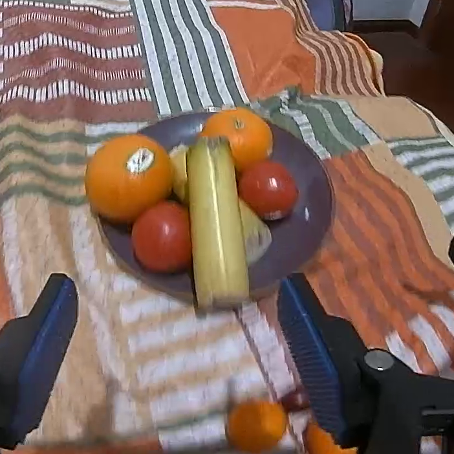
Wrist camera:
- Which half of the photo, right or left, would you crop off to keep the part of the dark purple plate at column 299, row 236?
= left
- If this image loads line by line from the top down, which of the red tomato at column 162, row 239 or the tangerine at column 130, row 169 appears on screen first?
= the tangerine
